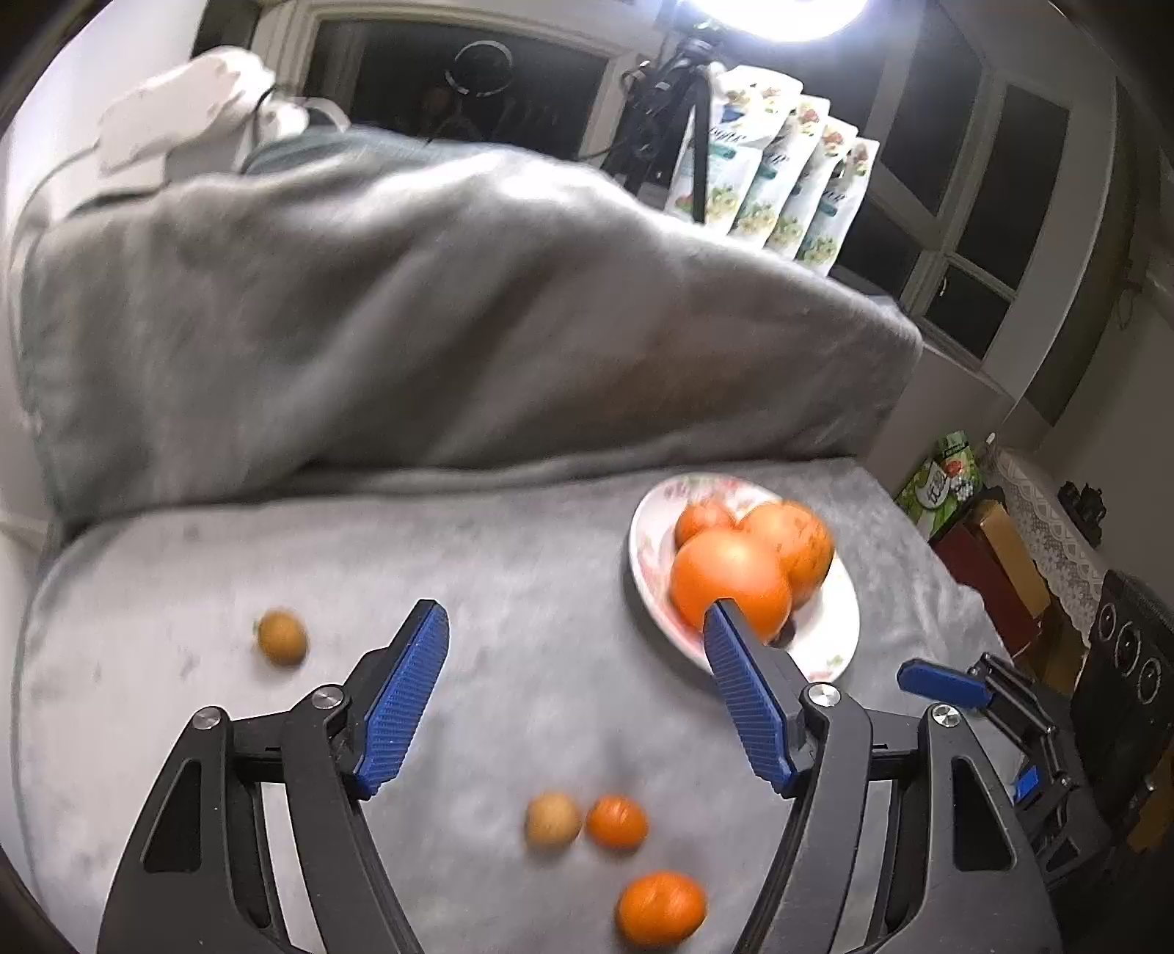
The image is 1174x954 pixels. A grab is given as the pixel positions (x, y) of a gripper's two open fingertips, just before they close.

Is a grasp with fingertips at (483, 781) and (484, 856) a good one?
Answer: No

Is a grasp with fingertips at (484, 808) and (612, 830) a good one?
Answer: No

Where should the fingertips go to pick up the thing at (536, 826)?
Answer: [[541, 783], [558, 860]]

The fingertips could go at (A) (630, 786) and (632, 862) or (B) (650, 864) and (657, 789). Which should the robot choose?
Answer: A

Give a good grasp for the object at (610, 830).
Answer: [[602, 778], [626, 870]]

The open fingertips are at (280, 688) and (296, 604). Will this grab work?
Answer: Yes

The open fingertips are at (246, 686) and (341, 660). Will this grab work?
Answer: No

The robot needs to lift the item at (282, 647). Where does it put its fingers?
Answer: [[250, 666], [321, 621]]

